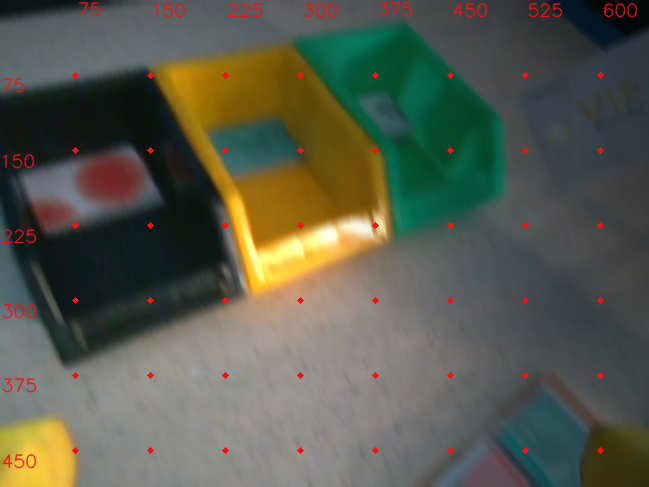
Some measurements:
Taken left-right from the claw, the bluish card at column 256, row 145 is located 6.3 centimeters left.
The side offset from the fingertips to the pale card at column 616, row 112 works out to 13.9 centimeters right.
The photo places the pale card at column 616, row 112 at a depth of 24.6 centimeters.
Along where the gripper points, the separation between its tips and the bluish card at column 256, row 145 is 37.5 centimeters.
